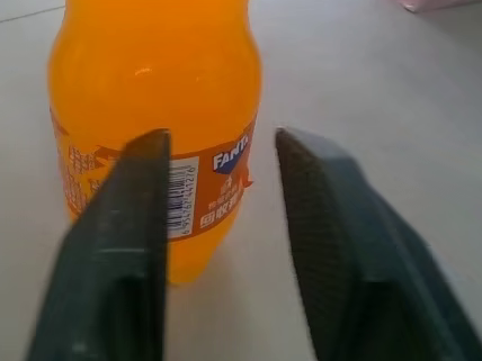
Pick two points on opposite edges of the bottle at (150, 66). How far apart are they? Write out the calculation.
Real span ≈ 6.1 cm
Edges: (48, 66), (259, 66)
Span in pixels = 259 - 48 = 211 px
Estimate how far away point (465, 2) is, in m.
0.34
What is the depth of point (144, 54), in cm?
11.0
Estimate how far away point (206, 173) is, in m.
0.12
